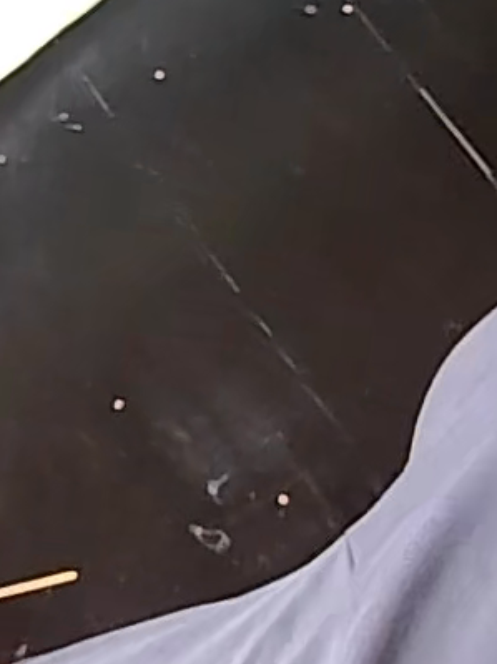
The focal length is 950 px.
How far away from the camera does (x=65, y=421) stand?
1.841 ft

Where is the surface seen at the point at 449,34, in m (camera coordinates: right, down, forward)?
(0.128, -0.190, 0.602)

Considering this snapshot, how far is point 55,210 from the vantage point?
591 millimetres

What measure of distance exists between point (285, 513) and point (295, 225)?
173mm

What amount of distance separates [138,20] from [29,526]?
1.073 ft

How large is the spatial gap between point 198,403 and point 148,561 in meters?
0.093

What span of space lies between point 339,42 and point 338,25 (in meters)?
0.012

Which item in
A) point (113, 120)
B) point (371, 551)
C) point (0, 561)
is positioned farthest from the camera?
point (113, 120)

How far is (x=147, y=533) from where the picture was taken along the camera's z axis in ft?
1.786

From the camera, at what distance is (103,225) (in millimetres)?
588

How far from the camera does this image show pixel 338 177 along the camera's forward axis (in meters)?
0.585

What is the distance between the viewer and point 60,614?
533 millimetres

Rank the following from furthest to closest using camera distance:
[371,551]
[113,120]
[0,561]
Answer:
[113,120]
[0,561]
[371,551]

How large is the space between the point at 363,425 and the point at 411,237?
0.119 m

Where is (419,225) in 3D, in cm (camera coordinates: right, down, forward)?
(10.4, -6.5, 57.6)

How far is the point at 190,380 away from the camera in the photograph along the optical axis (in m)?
0.560

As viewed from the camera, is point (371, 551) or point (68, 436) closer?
point (371, 551)

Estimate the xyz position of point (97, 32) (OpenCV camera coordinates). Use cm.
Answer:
(-9.9, -19.7, 61.7)

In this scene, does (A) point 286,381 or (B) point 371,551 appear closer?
(B) point 371,551

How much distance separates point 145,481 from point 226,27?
294mm

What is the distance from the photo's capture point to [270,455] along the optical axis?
546mm

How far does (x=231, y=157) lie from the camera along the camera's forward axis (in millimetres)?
593
